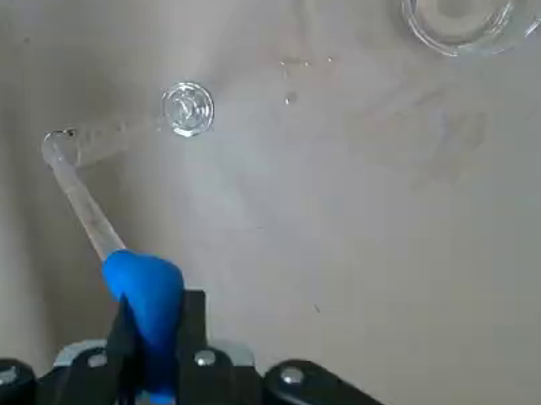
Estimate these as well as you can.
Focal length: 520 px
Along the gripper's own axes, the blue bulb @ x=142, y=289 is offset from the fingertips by 1 cm left, 2 cm up and 2 cm back.
